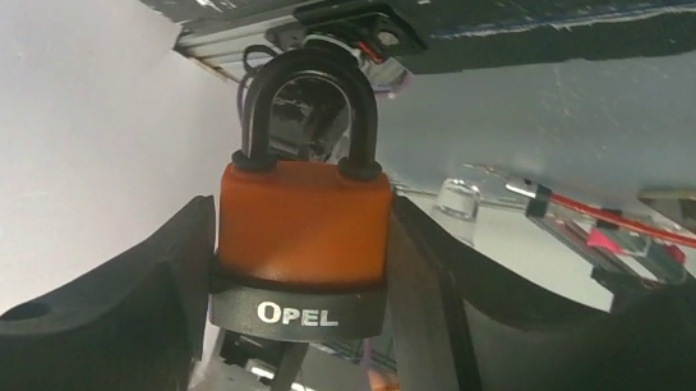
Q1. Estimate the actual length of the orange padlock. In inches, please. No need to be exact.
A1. 3 inches

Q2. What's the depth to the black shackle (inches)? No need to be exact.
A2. 5 inches

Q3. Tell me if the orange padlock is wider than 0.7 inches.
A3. yes

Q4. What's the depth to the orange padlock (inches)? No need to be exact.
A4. 5 inches

